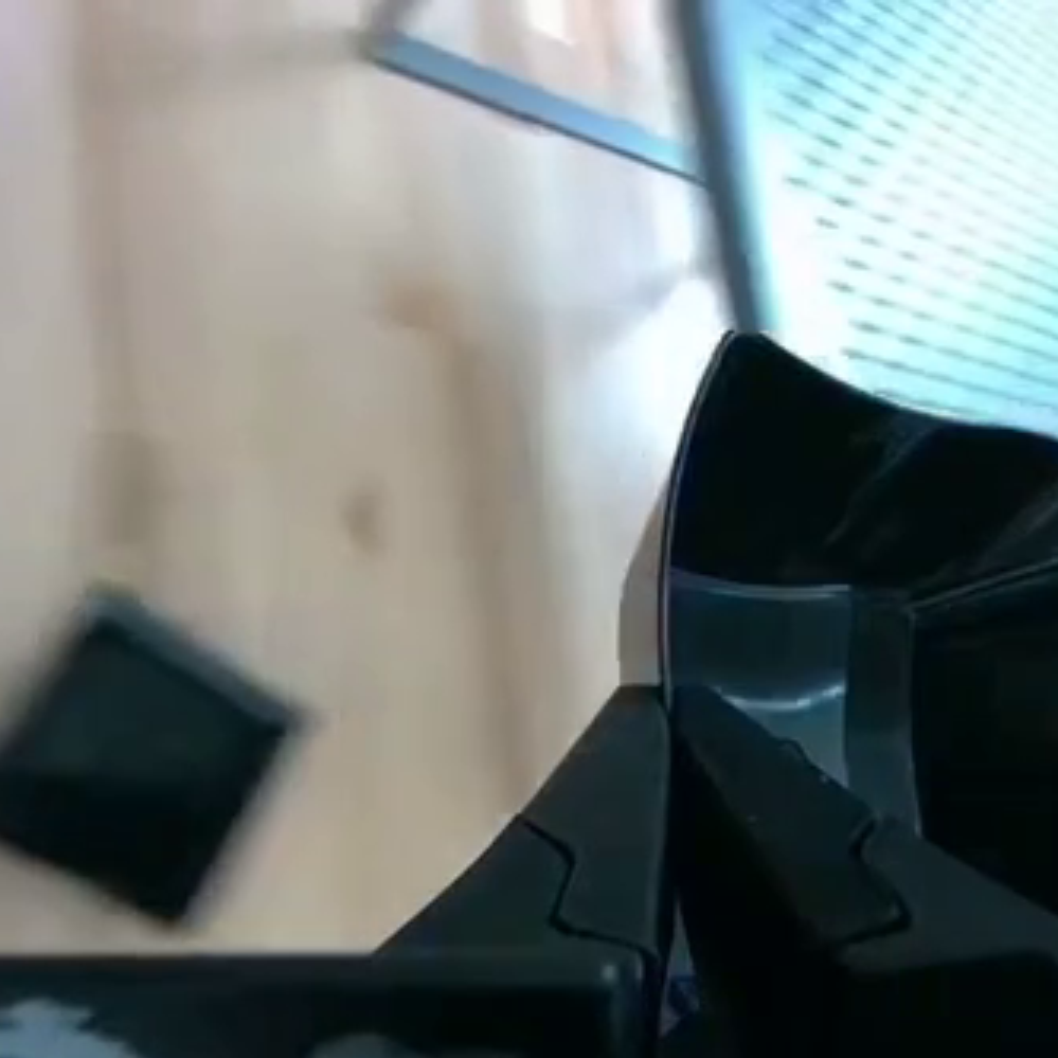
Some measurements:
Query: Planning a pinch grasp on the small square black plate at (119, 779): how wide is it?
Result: ~2.2in
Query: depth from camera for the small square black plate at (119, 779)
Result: ~9.6in
